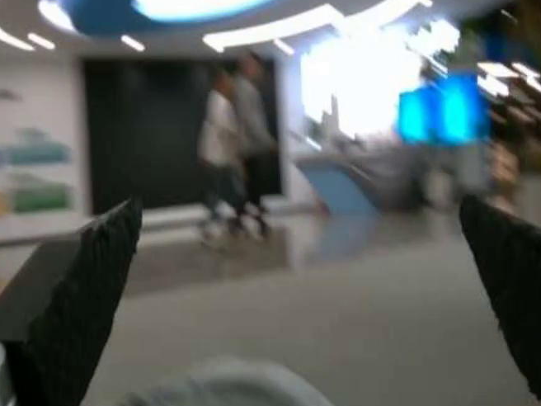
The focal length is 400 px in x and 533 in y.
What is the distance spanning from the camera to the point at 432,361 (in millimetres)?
1438

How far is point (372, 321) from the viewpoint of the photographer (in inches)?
73.23

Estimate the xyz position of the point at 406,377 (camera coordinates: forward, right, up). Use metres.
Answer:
(1.342, 0.462, -0.448)

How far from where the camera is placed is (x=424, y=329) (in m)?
1.723

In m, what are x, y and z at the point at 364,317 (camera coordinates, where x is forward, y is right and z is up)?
(1.937, 0.461, -0.422)

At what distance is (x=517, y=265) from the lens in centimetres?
9.6

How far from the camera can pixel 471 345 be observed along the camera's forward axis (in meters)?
1.524

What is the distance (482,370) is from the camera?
133.8cm

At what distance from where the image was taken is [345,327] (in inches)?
71.76

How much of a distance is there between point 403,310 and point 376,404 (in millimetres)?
833

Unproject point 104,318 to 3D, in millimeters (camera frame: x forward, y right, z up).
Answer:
(99, -42, -22)

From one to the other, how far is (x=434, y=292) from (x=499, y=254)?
2.301 meters

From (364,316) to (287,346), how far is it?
46.9cm

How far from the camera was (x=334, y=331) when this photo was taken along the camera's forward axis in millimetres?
1793

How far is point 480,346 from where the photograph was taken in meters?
1.501
